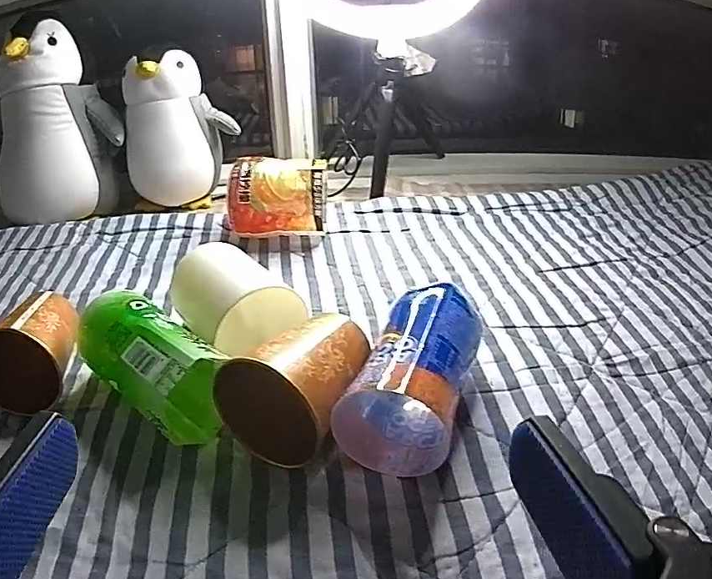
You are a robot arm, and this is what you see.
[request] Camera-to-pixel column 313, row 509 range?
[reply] 0.268m
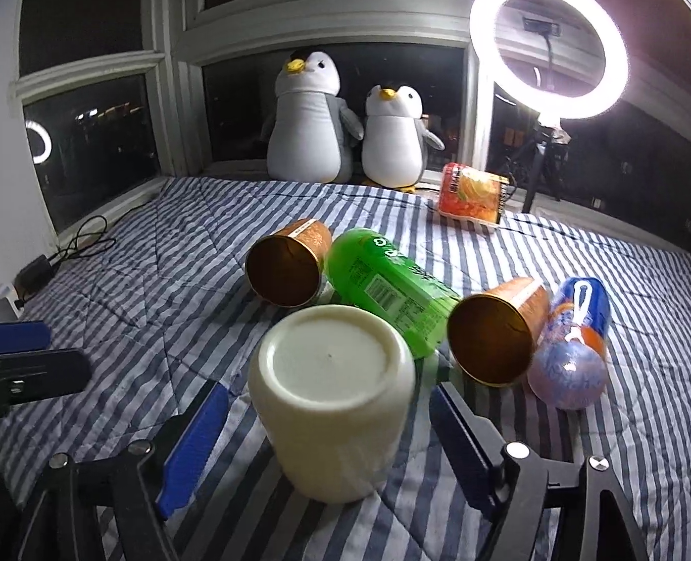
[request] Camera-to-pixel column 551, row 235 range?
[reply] 0.438m
